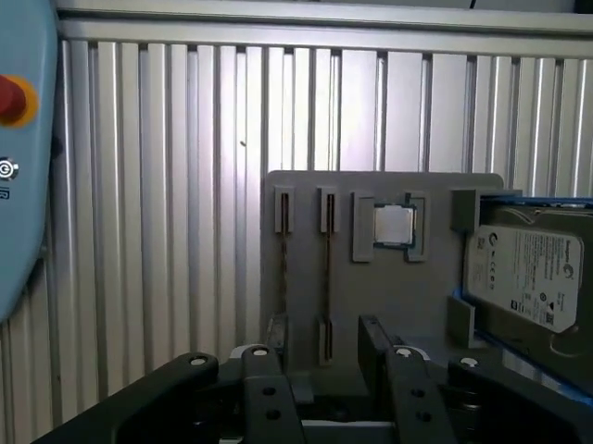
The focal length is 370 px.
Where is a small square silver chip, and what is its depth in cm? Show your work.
Pixel: (396, 225)
Edges: (394, 205), (394, 245)
Span in pixels = 245 - 205 = 40 px
Physical span ~ 3.3 cm
Distance from the camera = focal length * physical span / span in pixels = 370 * 3.3 / 40 = 30.5 cm
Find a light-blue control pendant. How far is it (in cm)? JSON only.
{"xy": [23, 157], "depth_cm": 26.6}
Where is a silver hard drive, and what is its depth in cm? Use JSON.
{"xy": [528, 272], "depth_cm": 23.6}
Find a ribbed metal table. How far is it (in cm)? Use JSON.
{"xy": [168, 185], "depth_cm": 30.7}
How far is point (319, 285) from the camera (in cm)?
31.1
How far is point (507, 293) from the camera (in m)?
0.26
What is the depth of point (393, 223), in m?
0.30
